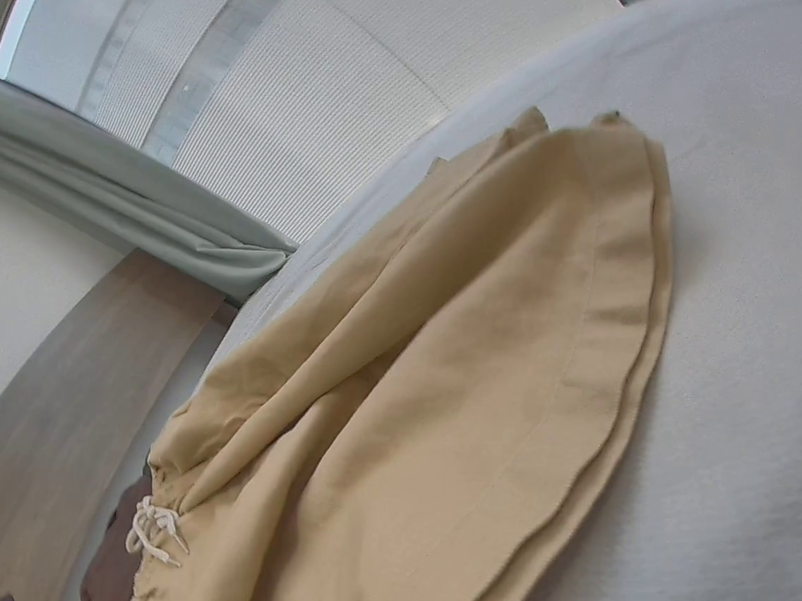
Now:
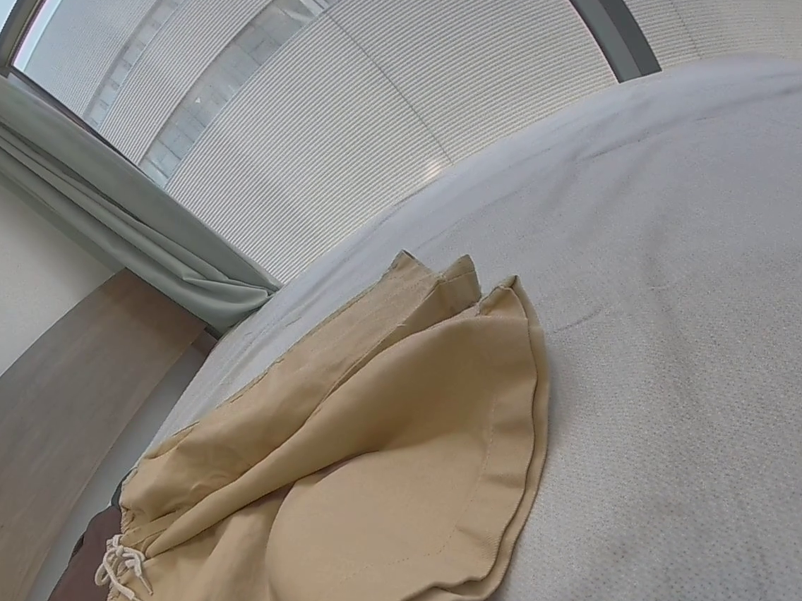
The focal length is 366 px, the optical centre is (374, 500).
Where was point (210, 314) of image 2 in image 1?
[228, 284]
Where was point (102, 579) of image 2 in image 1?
[134, 545]
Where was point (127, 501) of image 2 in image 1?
[155, 456]
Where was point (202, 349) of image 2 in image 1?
[223, 320]
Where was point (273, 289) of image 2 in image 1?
[291, 250]
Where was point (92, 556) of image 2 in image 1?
[124, 526]
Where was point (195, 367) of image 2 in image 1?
[220, 334]
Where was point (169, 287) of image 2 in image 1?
[184, 260]
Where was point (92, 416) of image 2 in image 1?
[119, 397]
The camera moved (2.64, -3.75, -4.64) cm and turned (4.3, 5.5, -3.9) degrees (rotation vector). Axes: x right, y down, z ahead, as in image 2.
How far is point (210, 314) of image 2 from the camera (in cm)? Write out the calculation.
Match in image 1: (228, 284)
Lens distortion: too large to triangulate
Estimated depth ≈ 113.4 cm
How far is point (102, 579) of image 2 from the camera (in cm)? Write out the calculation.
Match in image 1: (134, 545)
Lens distortion: too large to triangulate
Estimated depth ≈ 36.0 cm
